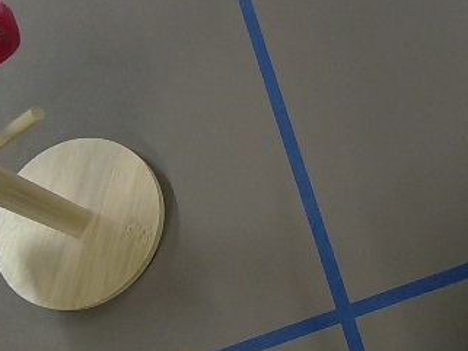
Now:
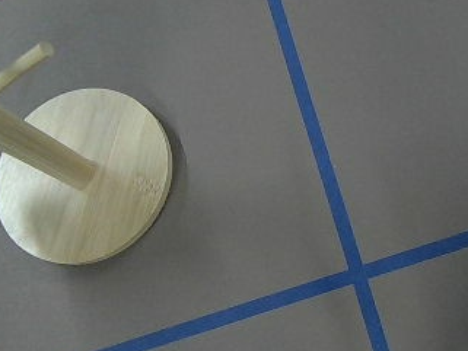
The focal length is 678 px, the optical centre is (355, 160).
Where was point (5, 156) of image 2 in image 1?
[1, 209]
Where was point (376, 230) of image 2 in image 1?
[362, 270]
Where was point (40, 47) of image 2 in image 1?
[31, 112]
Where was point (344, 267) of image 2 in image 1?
[332, 306]
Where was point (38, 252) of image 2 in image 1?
[36, 299]
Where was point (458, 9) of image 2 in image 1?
[436, 52]
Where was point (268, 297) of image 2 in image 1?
[259, 338]
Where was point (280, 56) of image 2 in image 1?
[266, 102]
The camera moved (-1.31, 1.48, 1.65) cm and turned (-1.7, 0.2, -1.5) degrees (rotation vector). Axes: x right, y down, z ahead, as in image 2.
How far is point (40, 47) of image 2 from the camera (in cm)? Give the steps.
In image 1: (31, 112)
Lens distortion: small
Corrected for the turn = (31, 112) rotated by (1.7, -0.2, 1.5) degrees = (29, 83)
Disparity in y = 83 - 47 = 36 px
Pixels from centre = 83 - 160 = -77 px
Depth = (focal length * move down - pixels from centre * move ahead) / disparity = (678 * 1.48 - (-77) * 1.65) / 36 = (1003.44 - (-127.05)) / 36 = 1130.49 / 36 = 31.4 cm
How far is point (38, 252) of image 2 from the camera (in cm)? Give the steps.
In image 1: (36, 299)
Lens distortion: small
Corrected for the turn = (36, 299) rotated by (1.7, -0.2, 1.5) degrees = (32, 270)
Disparity in y = 270 - 252 = 18 px
Pixels from centre = 270 - 160 = 110 px
Depth = (focal length * move down - pixels from centre * move ahead) / disparity = (678 * 1.48 - 110 * 1.65) / 18 = (1003.44 - 181.5) / 18 = 821.94 / 18 = 45.7 cm
